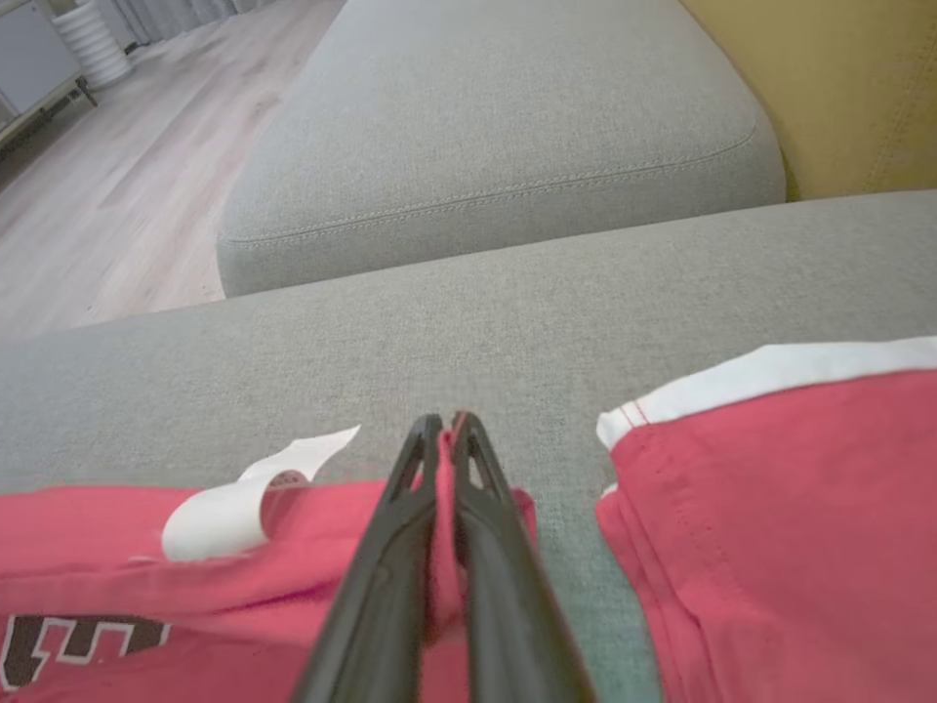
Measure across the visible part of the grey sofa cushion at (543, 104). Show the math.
Real span ≈ 49.5 cm
Endpoints: (252, 155), (734, 72)
Apparent span = √((734 − 252)² + (155 − 72)²) = 489 px
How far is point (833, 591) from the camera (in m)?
0.121
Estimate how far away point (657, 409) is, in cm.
15.8
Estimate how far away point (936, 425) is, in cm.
12.5
